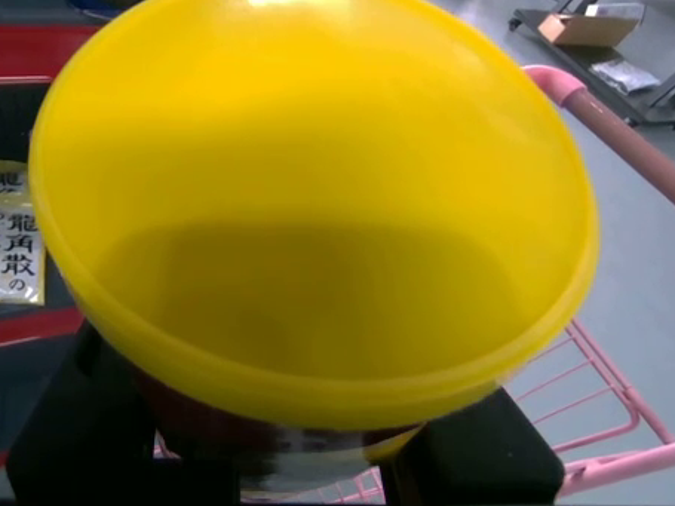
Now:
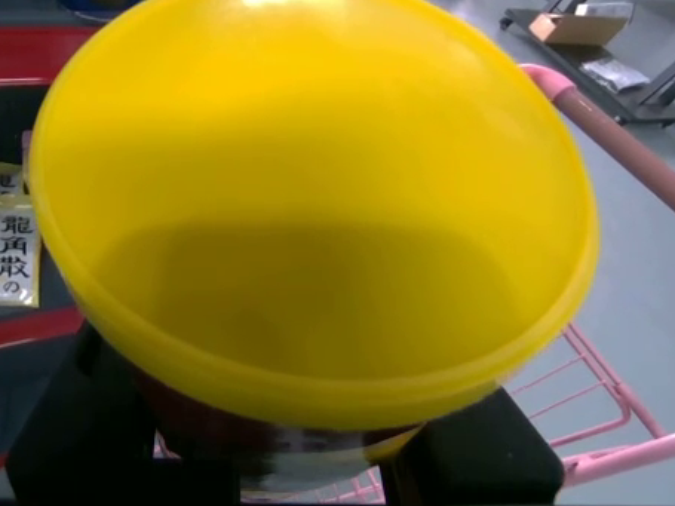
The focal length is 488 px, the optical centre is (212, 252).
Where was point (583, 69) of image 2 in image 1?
[593, 70]
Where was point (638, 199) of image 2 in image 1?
[647, 202]
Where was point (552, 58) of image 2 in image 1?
[561, 59]
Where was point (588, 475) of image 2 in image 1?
[596, 480]
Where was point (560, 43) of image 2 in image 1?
[569, 44]
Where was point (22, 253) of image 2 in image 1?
[28, 250]
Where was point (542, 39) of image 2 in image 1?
[551, 40]
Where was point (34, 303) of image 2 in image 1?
[40, 301]
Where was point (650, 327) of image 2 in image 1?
[658, 331]
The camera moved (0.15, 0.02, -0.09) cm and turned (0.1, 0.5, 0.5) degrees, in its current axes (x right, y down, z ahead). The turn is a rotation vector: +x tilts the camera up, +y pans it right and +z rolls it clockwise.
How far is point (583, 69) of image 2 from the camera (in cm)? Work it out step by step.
Match in image 1: (593, 70)
Lens distortion: small
With the camera's turn undone = (593, 70) rotated by (-0.1, -0.5, -0.5) degrees = (584, 69)
Parallax in x = 584 - 583 = 1 px, too small to triangulate
Estimated depth ≈ 243.7 cm
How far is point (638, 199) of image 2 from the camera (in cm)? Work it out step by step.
Match in image 1: (647, 202)
Lens distortion: small
With the camera's turn undone = (647, 202) rotated by (-0.1, -0.5, -0.5) degrees = (639, 199)
Parallax in x = 639 - 638 = 1 px, too small to triangulate
Estimated depth ≈ 207.2 cm
